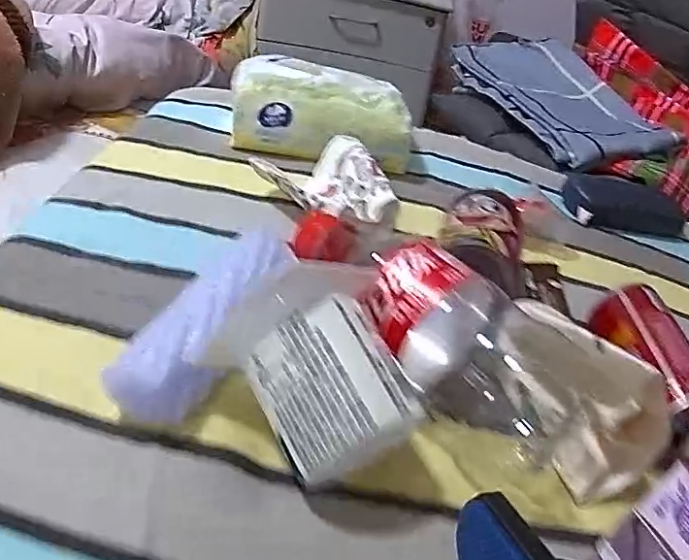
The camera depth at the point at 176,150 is 0.406 m.
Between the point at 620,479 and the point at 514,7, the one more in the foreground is the point at 620,479.
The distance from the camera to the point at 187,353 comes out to 0.205 m.
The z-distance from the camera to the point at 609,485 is 0.230 m.
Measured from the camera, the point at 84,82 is 0.677 m away.
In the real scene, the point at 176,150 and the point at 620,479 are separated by 0.346 m, point to point.
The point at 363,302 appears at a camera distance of 0.228 m.
